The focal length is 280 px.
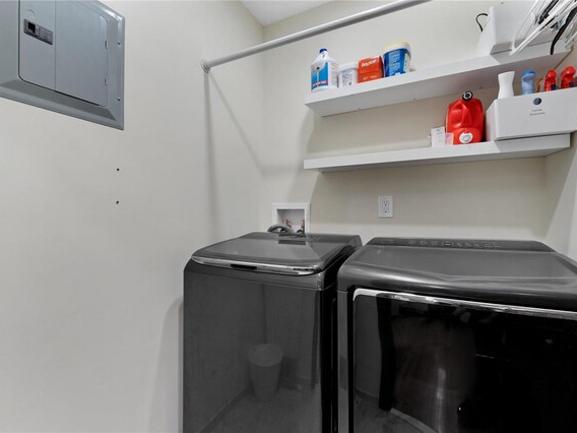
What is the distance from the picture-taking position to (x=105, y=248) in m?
0.99

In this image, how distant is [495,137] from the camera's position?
1.16 metres

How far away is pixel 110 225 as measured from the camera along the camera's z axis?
39.8 inches

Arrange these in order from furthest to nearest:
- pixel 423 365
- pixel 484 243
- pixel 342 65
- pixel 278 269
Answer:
pixel 342 65 > pixel 484 243 > pixel 278 269 > pixel 423 365

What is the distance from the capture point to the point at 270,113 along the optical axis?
199 cm

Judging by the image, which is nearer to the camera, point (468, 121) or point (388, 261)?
point (388, 261)

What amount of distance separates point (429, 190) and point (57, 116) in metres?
1.64

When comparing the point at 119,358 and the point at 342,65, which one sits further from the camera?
the point at 342,65

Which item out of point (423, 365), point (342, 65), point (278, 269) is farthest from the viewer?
point (342, 65)

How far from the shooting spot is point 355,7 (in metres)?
1.70

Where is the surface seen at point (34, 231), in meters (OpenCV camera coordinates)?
(-0.74, 0.04, 0.81)

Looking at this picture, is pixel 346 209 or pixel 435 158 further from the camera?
pixel 346 209

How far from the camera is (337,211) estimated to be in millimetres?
1767

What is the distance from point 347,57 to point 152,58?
3.70 feet

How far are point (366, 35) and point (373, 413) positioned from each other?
1.87 meters

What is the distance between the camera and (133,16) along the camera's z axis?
1.09 m

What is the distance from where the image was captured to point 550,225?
1.27m

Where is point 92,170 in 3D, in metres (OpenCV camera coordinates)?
(-0.67, -0.16, 0.96)

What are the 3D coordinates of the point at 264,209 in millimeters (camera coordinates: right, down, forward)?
(-168, -47, 1983)

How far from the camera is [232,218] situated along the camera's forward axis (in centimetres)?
166

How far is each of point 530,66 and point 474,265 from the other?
97cm

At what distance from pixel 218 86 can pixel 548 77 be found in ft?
4.86

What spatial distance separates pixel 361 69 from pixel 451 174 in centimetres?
73
